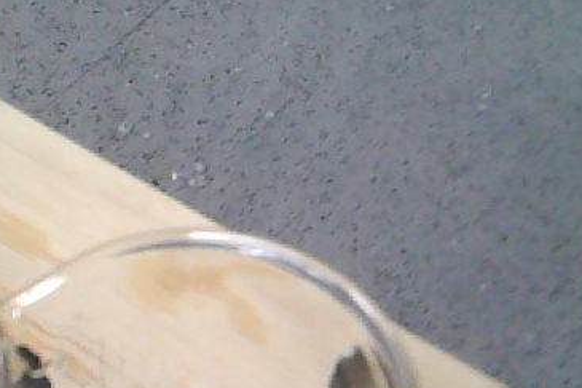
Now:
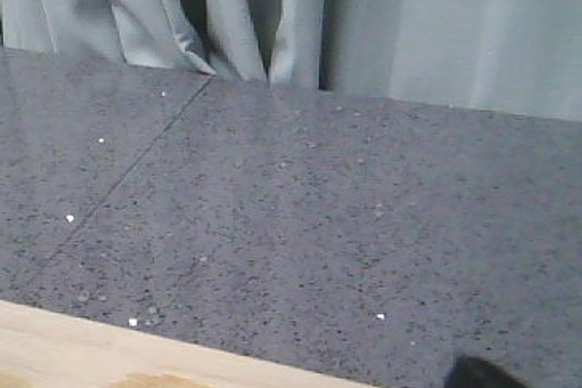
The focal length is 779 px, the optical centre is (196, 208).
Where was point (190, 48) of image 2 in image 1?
out of view
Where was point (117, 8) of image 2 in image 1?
out of view
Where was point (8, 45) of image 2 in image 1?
out of view
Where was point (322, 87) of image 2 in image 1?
out of view
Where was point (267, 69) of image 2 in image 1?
out of view
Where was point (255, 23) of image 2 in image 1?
out of view
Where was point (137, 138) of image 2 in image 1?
out of view
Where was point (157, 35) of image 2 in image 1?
out of view
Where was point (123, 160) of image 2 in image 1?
out of view
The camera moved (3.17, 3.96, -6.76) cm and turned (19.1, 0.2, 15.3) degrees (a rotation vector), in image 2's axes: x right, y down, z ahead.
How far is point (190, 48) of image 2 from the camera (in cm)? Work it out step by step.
Match in image 1: out of view, so can't triangulate
Depth ≈ 62.1 cm
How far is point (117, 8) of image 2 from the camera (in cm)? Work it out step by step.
Match in image 1: out of view, so can't triangulate
Depth ≈ 64.2 cm
